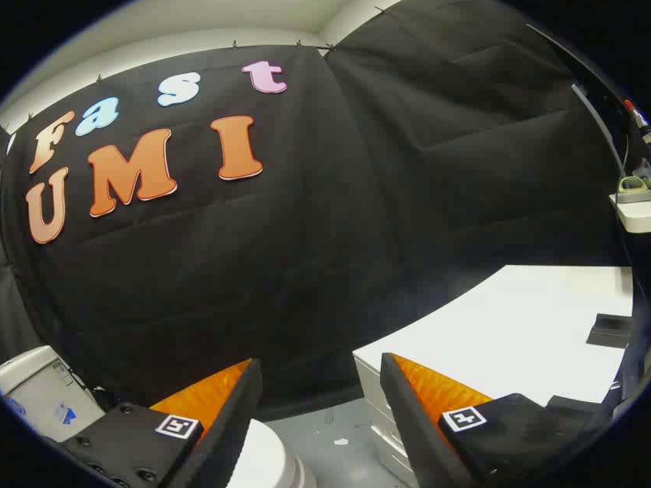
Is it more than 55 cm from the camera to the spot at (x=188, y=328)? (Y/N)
Y.
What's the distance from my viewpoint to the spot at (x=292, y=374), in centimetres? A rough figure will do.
95 cm.
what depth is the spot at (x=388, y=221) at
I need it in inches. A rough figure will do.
43 in.
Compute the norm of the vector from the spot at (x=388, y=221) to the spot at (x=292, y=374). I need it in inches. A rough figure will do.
35 in.
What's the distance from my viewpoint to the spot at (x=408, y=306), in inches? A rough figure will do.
42 in.
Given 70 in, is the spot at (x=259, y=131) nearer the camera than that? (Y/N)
Y.
